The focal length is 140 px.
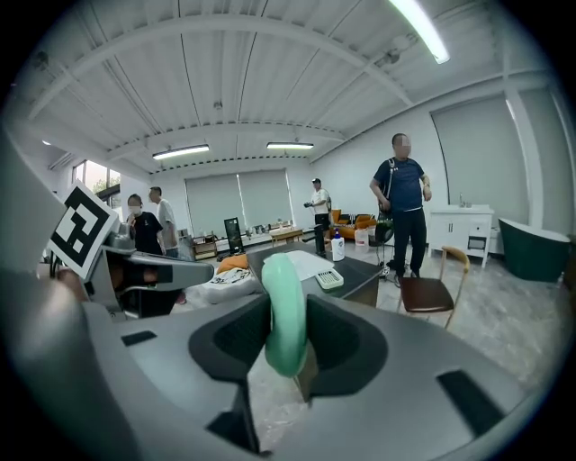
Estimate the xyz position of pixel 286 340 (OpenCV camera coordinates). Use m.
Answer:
(-0.002, 0.082, 0.082)

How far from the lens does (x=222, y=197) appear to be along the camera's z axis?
369.0cm

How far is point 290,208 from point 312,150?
1923mm

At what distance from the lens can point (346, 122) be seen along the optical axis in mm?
2351

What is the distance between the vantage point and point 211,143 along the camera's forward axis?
241.6 cm

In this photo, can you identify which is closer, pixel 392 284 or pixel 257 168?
pixel 392 284

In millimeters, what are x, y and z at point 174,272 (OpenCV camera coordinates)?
(-118, 46, 111)

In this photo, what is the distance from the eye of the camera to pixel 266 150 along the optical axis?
336.1 cm

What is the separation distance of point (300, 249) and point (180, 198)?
4067mm

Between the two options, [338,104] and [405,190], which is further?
[338,104]

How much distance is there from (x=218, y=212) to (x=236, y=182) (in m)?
1.022

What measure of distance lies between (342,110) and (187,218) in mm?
4534

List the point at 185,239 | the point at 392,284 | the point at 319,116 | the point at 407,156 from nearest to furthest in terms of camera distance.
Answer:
the point at 407,156 → the point at 392,284 → the point at 319,116 → the point at 185,239

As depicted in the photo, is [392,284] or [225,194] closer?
[392,284]

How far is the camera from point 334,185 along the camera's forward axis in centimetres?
365.6

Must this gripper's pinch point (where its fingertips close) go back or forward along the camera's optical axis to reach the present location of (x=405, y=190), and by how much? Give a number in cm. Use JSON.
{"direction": "forward", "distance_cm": 87.1}

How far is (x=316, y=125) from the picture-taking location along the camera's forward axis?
8.019ft

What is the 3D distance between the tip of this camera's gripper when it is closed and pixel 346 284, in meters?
0.413

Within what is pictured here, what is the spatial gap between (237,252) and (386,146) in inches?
161.17

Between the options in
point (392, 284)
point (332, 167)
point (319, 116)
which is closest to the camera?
point (392, 284)

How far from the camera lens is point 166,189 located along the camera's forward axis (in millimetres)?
3056

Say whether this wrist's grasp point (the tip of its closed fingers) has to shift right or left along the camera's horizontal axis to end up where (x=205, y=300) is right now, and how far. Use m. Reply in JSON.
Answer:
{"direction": "left", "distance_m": 1.029}

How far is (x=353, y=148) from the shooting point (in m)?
2.801

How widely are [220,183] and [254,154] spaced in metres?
1.275

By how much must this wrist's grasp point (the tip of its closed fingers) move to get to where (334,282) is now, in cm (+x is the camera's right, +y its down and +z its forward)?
(16.0, 13.2, 32.8)

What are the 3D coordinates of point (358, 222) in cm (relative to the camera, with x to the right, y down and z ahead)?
(141.9, -10.7, 261.1)

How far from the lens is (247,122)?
2012 mm
